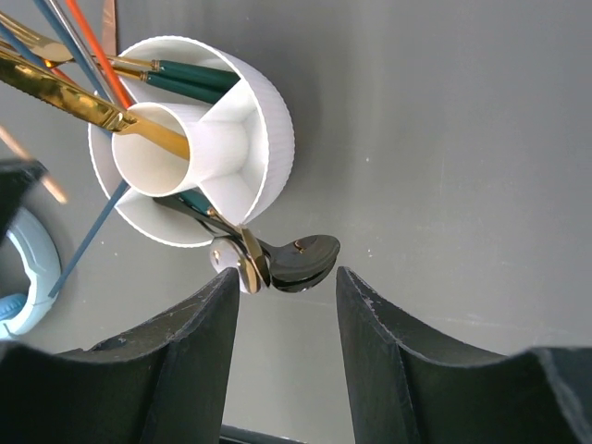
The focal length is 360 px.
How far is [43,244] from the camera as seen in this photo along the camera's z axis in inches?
16.88

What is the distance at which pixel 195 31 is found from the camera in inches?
12.99

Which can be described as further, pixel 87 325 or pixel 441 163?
pixel 87 325

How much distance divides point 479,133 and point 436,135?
3.3cm

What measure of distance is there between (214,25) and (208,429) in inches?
13.05

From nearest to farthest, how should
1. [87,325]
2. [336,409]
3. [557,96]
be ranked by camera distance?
[557,96], [336,409], [87,325]

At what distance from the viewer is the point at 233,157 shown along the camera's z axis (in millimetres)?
285

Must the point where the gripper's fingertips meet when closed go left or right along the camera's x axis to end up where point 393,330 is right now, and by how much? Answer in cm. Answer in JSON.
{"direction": "right", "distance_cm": 2.6}

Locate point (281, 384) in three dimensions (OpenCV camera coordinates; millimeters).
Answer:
(-16, 179, 405)

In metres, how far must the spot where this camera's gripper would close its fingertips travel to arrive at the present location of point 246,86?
0.140

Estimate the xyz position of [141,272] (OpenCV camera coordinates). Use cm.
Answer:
(-17.9, 5.5, 41.9)

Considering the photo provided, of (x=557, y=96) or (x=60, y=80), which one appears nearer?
(x=60, y=80)

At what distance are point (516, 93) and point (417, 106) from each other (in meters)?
0.072

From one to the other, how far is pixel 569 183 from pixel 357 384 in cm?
27.5

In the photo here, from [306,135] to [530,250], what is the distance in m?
0.214

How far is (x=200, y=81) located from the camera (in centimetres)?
27.2

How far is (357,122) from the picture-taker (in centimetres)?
31.1

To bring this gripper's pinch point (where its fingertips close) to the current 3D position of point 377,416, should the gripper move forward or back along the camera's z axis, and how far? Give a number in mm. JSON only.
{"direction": "back", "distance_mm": 70}

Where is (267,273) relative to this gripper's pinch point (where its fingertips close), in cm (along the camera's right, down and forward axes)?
(-1.2, 0.7, 5.9)

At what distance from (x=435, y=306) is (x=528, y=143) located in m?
0.158

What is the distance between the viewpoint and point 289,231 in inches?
13.98

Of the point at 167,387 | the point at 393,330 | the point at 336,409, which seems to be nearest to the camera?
the point at 167,387

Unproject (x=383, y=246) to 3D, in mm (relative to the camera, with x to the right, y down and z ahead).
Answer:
(80, 20, 333)

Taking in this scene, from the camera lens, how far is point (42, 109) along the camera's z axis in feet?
1.315

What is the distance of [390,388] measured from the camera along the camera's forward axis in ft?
0.226

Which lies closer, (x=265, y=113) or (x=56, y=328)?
(x=265, y=113)

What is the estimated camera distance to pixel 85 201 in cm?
41.6
